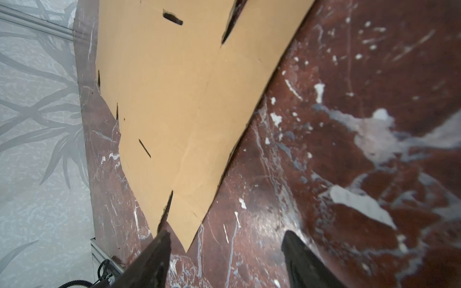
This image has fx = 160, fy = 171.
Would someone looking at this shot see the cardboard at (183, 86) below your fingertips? No.
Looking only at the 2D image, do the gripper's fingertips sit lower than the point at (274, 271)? No.
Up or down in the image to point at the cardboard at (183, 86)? up
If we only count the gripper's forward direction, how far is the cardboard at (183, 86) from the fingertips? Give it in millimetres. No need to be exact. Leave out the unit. 118
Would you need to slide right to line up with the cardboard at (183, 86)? No.
